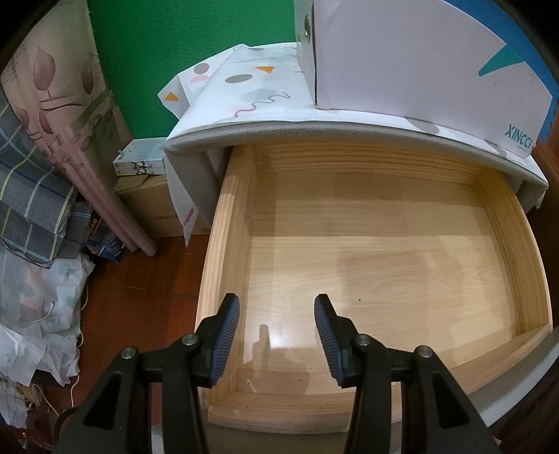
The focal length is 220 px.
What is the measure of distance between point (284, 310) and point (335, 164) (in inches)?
8.19

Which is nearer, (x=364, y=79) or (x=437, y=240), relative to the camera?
(x=364, y=79)

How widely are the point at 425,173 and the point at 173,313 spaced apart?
68.1cm

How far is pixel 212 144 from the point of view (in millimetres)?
147

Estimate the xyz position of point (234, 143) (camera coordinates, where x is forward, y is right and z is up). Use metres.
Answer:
(0.147, -0.030, 0.073)

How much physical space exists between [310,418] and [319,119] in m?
0.199

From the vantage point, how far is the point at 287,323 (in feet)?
0.662

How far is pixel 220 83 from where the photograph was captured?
193mm

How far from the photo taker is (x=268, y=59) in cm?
23.9

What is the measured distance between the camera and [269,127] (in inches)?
5.29

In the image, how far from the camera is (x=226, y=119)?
0.140 meters

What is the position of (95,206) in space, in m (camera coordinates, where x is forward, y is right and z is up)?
(0.429, -0.494, 0.093)

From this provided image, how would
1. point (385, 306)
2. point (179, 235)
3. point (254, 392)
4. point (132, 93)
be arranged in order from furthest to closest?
point (179, 235)
point (132, 93)
point (385, 306)
point (254, 392)

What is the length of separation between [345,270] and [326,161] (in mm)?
155

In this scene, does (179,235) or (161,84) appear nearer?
(161,84)

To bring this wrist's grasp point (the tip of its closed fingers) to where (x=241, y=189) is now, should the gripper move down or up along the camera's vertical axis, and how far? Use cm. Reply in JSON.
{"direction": "up", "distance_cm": 8.9}

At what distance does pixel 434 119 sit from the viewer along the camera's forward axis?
0.400 feet

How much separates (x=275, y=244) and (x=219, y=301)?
0.114m

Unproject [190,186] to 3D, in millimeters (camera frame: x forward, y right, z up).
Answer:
(191, -82, 52)

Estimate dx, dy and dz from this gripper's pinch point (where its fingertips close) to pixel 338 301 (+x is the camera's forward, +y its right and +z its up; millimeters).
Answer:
(78, 65, -28)

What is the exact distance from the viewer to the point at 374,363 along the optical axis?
2.40 inches

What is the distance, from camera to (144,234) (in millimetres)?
552

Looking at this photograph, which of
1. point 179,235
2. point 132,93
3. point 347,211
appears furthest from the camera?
point 179,235

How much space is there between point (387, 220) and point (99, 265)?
38.02 inches

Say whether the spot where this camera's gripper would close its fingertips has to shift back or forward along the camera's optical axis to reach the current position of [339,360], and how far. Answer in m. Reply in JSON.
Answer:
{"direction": "back", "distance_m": 0.063}

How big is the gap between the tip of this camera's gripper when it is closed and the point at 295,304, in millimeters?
89

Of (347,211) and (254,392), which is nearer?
(254,392)
